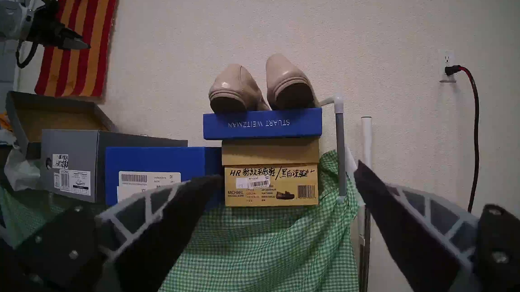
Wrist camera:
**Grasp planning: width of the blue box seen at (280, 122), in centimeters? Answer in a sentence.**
The real-world width of the blue box seen at (280, 122) is close to 3.6 centimeters.

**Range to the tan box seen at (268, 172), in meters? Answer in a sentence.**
The range from the camera to the tan box seen at (268, 172) is 0.324 meters.

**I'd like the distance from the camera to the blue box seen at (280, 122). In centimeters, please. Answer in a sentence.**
The camera is separated from the blue box seen at (280, 122) by 29.3 centimeters.

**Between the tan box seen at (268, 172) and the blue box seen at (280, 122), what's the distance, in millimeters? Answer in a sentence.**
Measured point to point, the tan box seen at (268, 172) and the blue box seen at (280, 122) are 83 millimeters apart.

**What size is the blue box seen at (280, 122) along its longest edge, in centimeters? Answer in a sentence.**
The physical length of the blue box seen at (280, 122) comes to roughly 16.5 centimeters.

